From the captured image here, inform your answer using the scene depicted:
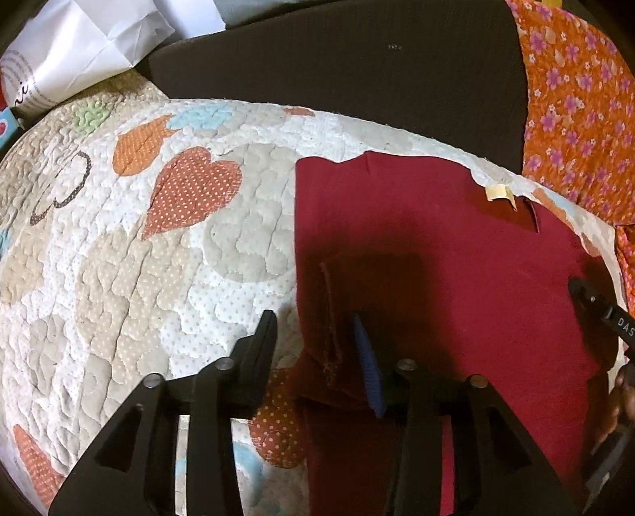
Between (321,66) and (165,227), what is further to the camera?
(321,66)

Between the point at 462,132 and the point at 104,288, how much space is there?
0.433 m

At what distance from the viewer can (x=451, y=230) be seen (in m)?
0.161

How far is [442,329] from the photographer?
0.129 m

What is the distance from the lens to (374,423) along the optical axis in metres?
0.107

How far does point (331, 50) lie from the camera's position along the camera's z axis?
0.231 metres

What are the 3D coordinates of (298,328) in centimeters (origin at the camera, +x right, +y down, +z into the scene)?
(-1.1, 4.1, 14.2)

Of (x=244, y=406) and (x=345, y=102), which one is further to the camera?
(x=345, y=102)

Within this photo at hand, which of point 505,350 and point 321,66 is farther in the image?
point 321,66

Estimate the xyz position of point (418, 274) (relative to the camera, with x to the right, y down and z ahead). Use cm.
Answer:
(6.2, 1.0, 14.3)

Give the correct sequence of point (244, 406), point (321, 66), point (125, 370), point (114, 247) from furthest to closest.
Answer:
point (321, 66), point (114, 247), point (125, 370), point (244, 406)

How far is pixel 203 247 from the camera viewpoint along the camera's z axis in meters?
0.157

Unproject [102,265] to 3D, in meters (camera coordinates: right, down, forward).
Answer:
(-0.165, 0.005, 0.137)

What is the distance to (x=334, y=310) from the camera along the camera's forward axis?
0.415ft

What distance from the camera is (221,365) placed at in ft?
0.246

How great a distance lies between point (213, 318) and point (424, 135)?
1.087ft

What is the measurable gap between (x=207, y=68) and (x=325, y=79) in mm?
182

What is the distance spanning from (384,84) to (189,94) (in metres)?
0.294

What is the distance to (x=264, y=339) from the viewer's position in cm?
9.3

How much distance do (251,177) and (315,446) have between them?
19.2 centimetres

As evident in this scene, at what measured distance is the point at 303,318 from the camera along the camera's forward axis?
12.5cm

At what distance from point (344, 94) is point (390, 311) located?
0.283 m

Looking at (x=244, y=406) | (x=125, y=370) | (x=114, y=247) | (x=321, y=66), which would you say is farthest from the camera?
(x=321, y=66)
